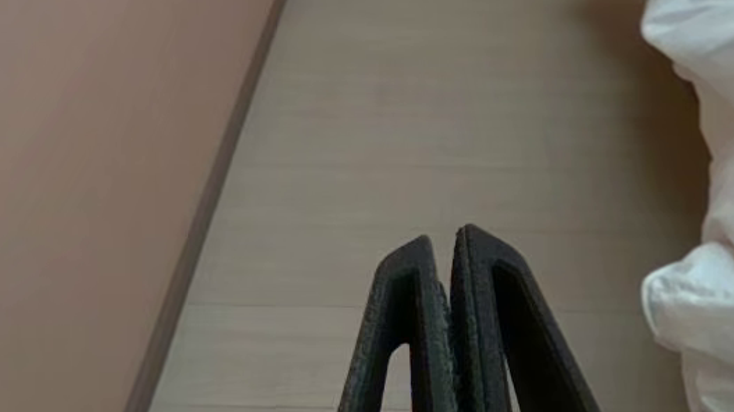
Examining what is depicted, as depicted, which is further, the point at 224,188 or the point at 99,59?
the point at 224,188

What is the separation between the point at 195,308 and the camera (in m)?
1.228

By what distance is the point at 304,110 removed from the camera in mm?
1759

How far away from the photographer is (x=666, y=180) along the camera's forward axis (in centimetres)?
151.2

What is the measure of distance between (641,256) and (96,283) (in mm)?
778

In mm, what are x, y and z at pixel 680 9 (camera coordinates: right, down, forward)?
(317, -197, 947)

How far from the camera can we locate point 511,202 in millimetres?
1460

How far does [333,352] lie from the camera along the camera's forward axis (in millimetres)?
1139

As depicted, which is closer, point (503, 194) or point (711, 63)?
point (711, 63)

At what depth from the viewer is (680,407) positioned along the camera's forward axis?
1.050m

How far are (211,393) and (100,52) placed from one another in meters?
0.412

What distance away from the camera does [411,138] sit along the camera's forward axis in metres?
1.660

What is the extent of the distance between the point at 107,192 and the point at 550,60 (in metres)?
1.226

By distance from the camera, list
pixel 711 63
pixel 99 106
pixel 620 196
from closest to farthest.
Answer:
1. pixel 711 63
2. pixel 99 106
3. pixel 620 196

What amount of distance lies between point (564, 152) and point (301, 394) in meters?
0.738

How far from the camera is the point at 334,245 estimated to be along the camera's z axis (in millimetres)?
1354

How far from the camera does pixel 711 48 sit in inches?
29.82

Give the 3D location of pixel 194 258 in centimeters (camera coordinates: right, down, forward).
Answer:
(-24.8, 7.7, 130.5)

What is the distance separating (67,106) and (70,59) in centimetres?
4.6

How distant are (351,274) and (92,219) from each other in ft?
1.488

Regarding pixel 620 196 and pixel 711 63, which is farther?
pixel 620 196

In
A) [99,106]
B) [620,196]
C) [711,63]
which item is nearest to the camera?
[711,63]

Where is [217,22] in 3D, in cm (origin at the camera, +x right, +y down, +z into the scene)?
(-24.0, -29.1, 150.6)
